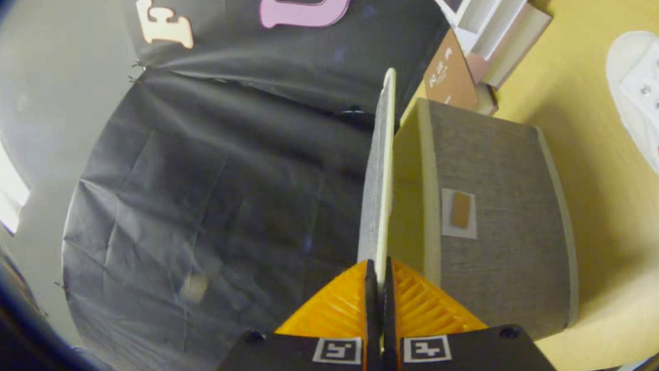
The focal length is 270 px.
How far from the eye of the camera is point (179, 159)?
94.7 cm

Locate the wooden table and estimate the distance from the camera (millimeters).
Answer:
[593, 95], 175 millimeters

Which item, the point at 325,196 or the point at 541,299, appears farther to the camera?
the point at 325,196

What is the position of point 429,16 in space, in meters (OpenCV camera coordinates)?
(0.272, -0.564, 0.618)

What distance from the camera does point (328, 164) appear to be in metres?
1.019

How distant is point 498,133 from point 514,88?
16.0 cm

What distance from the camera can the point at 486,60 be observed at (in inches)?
12.88

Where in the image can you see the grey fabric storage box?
(500, 221)

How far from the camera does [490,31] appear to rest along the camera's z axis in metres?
0.274

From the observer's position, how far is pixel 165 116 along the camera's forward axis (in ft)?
3.275

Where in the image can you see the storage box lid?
(380,179)

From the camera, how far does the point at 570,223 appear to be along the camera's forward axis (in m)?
0.204

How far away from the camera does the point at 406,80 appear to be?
86.5cm

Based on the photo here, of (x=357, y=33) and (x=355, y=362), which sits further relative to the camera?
(x=357, y=33)

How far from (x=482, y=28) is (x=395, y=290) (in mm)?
386

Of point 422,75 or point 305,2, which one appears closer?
point 305,2

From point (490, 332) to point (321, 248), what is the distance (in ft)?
2.840

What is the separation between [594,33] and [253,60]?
1.024 metres

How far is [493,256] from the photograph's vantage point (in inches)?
7.25

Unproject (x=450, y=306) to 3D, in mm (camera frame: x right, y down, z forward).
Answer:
(45, 58, 93)
